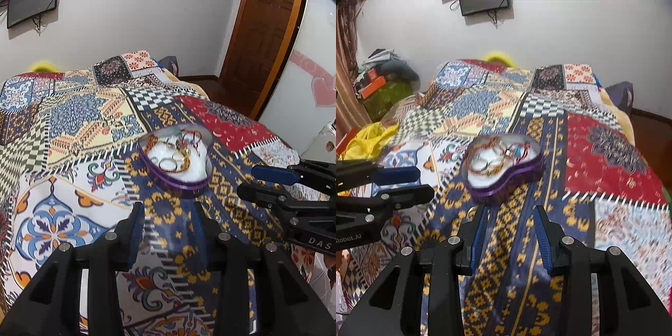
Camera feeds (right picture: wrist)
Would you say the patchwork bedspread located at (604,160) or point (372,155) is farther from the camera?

point (372,155)

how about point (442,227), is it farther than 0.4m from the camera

no

